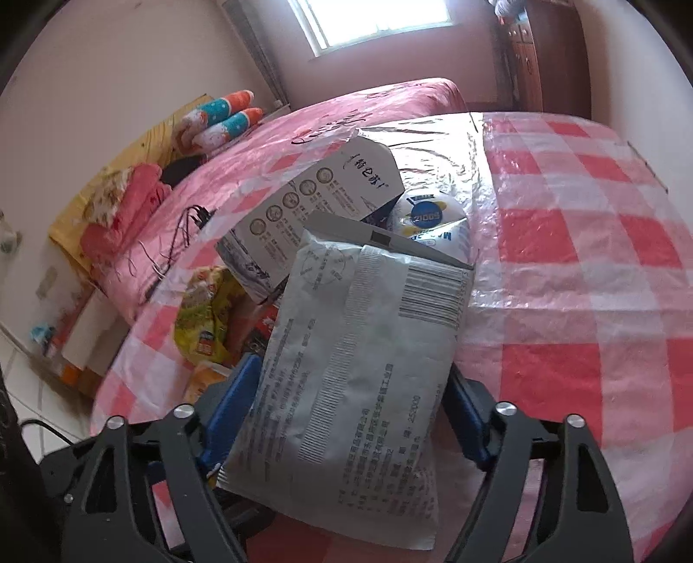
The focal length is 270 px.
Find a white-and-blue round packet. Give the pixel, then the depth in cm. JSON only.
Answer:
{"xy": [433, 221], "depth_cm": 16.4}

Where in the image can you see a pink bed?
[303,130]

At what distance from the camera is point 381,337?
0.094m

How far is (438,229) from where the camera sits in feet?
0.503

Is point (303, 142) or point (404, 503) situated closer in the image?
point (404, 503)

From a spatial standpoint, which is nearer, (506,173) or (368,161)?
(368,161)

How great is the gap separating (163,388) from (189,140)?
213.2cm

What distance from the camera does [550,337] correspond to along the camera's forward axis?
10.4 centimetres

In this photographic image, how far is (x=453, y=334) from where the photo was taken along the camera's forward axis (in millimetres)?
90

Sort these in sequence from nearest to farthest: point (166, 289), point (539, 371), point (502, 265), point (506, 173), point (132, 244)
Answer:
point (539, 371), point (502, 265), point (506, 173), point (166, 289), point (132, 244)

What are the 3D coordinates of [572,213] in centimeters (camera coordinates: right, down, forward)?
(16.7, -5.5, 14.1)

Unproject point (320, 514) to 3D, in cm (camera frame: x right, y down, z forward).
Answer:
(-1.1, 8.7, 7.4)

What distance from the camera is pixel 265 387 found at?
0.095 m

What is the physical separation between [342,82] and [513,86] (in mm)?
1622

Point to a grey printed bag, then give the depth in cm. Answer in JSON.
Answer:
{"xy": [355, 368], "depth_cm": 9.1}

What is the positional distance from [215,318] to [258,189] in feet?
0.894

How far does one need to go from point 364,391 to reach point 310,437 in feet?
0.083

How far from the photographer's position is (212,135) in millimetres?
1545

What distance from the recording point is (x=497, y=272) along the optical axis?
0.140m

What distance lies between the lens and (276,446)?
82 millimetres

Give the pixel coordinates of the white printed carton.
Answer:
[312, 208]
